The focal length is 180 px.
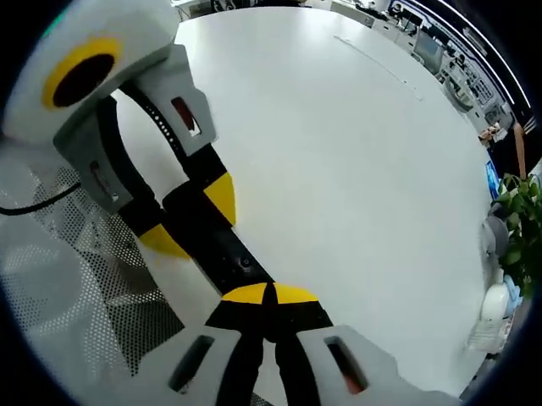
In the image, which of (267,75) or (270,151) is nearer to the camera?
(270,151)

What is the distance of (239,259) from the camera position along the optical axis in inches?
5.14

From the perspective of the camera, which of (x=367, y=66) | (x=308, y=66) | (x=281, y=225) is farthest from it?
(x=367, y=66)

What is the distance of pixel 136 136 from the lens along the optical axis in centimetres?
16.9

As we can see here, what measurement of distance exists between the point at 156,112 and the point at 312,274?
16.2cm

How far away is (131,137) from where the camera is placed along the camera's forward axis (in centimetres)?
16.8

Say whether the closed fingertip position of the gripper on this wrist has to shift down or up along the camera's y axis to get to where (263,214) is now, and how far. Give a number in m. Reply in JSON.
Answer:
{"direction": "up", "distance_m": 0.046}

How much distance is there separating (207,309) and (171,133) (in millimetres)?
135

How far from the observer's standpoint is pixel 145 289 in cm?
12.2

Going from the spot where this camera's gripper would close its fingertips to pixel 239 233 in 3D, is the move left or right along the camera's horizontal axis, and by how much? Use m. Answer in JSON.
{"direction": "left", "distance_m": 0.037}

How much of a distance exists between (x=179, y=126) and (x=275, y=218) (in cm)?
10.4

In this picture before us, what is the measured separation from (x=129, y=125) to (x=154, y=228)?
189 mm

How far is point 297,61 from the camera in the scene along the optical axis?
233 millimetres

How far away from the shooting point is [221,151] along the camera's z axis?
0.167 meters

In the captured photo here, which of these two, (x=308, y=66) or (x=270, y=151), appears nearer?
(x=270, y=151)

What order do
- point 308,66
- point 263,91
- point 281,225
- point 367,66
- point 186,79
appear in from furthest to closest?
point 367,66
point 308,66
point 263,91
point 281,225
point 186,79

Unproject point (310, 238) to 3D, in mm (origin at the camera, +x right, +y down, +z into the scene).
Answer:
(35, 30, 149)

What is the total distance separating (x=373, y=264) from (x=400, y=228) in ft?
0.178

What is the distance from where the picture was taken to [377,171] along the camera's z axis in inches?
6.90

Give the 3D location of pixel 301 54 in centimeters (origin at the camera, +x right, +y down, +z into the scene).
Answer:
(6.0, -27.9, 24.4)

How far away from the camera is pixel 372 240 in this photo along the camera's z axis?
5.96 inches

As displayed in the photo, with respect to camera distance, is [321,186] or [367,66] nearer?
[321,186]

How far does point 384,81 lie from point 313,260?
1.252ft

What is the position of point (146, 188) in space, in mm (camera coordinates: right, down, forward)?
(-77, -9, 93)

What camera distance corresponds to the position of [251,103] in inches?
7.48

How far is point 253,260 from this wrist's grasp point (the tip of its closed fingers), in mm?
27

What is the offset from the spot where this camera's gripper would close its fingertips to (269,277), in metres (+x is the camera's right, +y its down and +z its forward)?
(-0.011, 0.003, 0.004)
